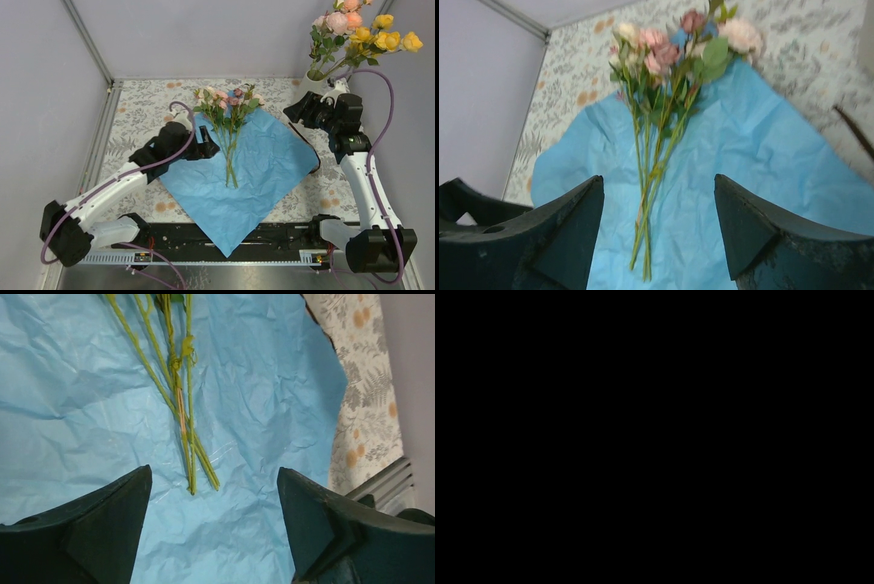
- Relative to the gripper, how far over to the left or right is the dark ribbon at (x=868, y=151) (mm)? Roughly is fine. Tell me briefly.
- That's 249 mm right.
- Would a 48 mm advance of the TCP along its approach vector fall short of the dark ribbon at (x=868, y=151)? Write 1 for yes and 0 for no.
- 1
